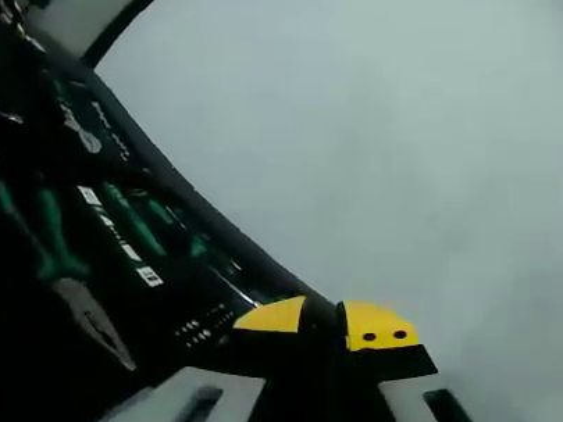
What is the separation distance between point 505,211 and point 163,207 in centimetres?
64.2

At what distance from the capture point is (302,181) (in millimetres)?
613

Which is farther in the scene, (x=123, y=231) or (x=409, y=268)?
(x=409, y=268)

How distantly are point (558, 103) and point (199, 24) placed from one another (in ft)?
3.417

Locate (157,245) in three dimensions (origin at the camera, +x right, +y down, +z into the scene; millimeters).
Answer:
(-104, 31, 231)

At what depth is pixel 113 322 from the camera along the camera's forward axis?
4.79 inches

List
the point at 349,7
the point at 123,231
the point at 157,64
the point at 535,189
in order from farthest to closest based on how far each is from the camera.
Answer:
1. the point at 157,64
2. the point at 349,7
3. the point at 535,189
4. the point at 123,231

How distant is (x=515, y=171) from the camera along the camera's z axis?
502 mm

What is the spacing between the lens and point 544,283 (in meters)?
0.463

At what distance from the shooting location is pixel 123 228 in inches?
8.12

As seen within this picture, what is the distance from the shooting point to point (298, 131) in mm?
622

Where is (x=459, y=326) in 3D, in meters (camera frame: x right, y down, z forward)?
(0.365, 0.268, 0.516)

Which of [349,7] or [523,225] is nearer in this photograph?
[523,225]

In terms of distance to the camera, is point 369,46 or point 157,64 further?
point 157,64

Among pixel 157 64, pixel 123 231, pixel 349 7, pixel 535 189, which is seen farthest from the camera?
pixel 157 64

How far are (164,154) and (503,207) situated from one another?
2.645ft

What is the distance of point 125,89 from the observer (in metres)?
0.750

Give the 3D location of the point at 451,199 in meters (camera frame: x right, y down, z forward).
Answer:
(0.349, -0.016, 0.539)

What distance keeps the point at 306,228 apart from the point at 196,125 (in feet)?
1.187

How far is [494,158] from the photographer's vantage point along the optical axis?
517mm

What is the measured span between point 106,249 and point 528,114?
81.7cm

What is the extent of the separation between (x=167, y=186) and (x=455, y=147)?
1.841ft

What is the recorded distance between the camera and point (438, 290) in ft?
1.753
